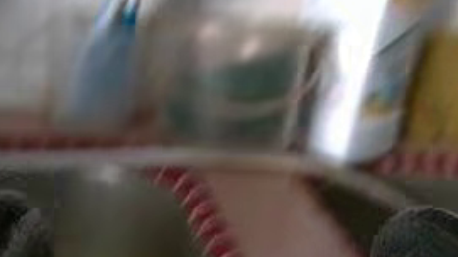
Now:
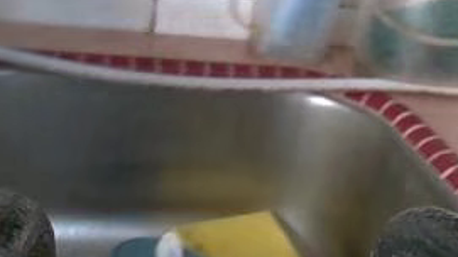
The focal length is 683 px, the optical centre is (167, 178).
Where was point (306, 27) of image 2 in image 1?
[100, 94]
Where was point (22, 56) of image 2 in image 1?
out of view
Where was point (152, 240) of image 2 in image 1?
out of view
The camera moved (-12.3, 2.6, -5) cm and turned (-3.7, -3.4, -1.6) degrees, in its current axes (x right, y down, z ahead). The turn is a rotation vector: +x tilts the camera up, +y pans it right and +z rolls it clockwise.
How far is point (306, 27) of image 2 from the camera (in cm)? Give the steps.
Same point in image 1: (100, 94)
Lens distortion: small
With the camera's turn undone = (100, 94) rotated by (3.7, 3.4, 1.6) degrees = (143, 48)
Shift in x = 143 - 306 = -163 px
Pixels from centre = 143 - 167 = -24 px
Depth = (focal length * move right - pixels from centre * move ahead) / shift = (683 * (-12.3) - (-24) * (-5)) / (-163) = (-8400.9 - 120) / (-163) = -8520.9 / (-163) = 52.3 cm
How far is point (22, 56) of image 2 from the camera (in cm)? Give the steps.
Same point in image 1: out of view, so can't triangulate
Estimated depth ~ 48.4 cm
